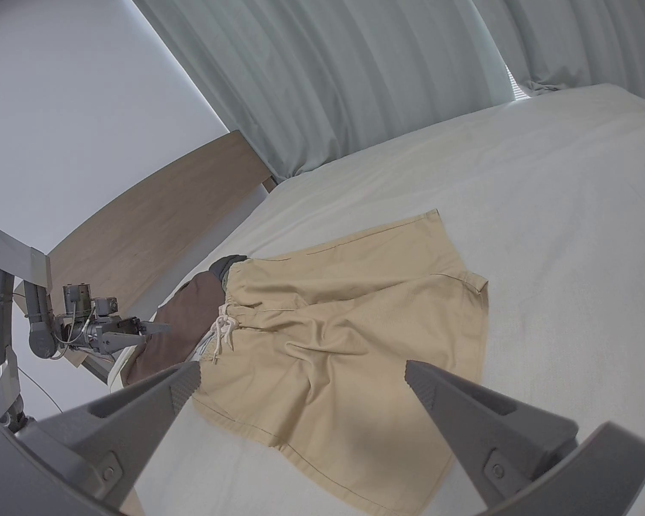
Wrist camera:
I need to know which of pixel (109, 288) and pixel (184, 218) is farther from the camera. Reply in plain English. Pixel (184, 218).
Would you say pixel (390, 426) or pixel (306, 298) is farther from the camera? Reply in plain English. Looks like pixel (306, 298).
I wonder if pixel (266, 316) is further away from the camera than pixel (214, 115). Nope
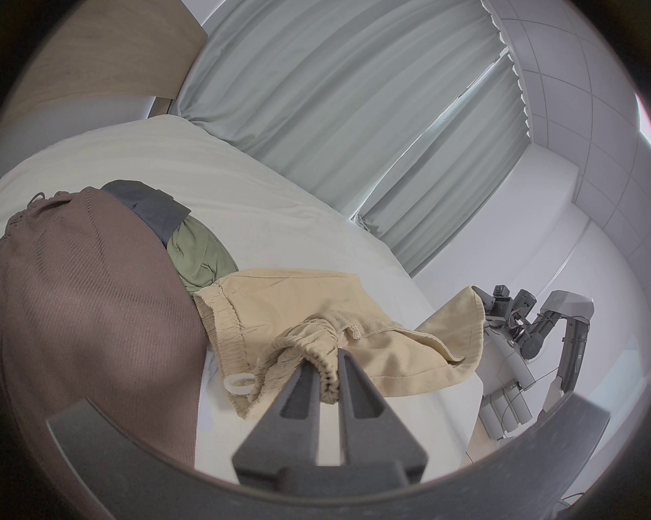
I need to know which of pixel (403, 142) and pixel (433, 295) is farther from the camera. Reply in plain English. Pixel (433, 295).
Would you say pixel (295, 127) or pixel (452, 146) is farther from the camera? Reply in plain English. Looks like pixel (452, 146).
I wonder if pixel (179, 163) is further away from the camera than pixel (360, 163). Nope
